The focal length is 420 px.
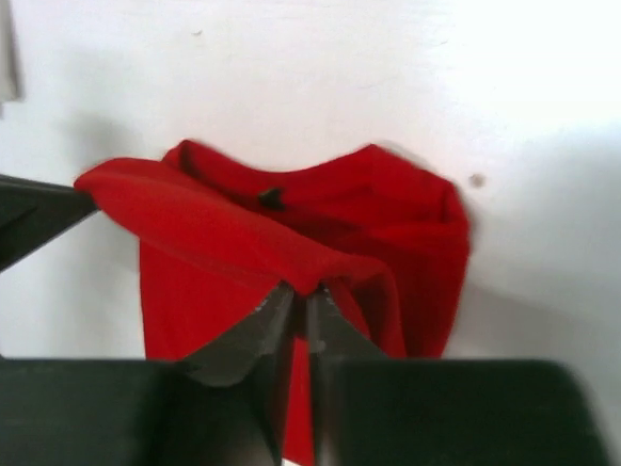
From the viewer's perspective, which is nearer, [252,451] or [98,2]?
[252,451]

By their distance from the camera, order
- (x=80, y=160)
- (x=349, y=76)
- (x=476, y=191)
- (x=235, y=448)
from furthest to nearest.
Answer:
(x=80, y=160) > (x=349, y=76) > (x=476, y=191) > (x=235, y=448)

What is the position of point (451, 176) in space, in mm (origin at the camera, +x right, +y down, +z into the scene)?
(66, -26, 194)

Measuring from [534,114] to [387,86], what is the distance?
68mm

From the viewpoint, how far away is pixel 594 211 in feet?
0.532

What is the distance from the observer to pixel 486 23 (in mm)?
173

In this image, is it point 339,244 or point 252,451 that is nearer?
point 252,451

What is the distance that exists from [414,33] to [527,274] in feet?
0.395

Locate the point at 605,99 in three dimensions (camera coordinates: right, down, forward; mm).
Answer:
(111, -50, 154)

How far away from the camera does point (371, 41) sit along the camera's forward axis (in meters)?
0.205

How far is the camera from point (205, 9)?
0.267 meters

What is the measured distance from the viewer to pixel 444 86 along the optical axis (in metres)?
0.188

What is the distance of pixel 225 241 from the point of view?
0.187 metres

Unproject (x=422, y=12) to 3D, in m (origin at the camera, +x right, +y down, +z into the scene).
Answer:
(0.050, -0.099, 0.188)

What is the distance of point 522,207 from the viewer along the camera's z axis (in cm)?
17.8

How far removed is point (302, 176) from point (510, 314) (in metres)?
0.129

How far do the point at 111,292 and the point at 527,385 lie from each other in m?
0.444

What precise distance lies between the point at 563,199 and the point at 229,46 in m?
0.206

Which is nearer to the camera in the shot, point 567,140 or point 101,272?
point 567,140

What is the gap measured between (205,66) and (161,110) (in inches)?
2.28

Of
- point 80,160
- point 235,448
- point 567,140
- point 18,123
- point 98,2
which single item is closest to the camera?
point 235,448

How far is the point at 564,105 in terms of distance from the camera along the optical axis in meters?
0.162

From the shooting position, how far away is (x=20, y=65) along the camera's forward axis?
435mm
